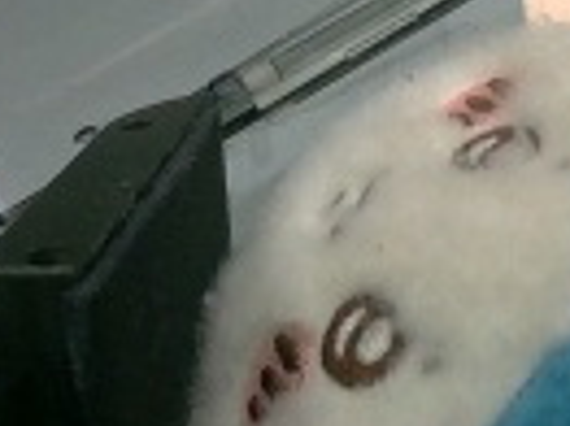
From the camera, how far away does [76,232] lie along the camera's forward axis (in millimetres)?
73

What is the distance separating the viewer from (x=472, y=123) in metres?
0.07

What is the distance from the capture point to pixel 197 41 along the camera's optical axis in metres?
0.18

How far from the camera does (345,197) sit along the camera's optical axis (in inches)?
3.02

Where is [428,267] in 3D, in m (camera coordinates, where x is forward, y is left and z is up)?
(0.068, -0.011, -0.004)

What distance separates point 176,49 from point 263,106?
0.260 ft

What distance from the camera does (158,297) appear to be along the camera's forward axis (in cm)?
7.7

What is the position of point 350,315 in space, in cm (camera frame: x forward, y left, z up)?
(7.1, -0.5, -0.8)

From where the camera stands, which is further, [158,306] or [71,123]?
[71,123]

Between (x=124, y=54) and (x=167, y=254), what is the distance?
11.1 centimetres

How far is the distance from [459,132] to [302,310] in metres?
0.02

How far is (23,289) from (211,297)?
21 mm

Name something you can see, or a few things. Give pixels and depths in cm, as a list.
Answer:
- small white plush toy (393, 315): 6.9 cm

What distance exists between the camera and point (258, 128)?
0.11 metres

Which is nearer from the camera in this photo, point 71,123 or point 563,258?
point 563,258

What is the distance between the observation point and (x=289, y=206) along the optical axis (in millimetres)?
81

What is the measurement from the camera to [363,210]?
0.244ft
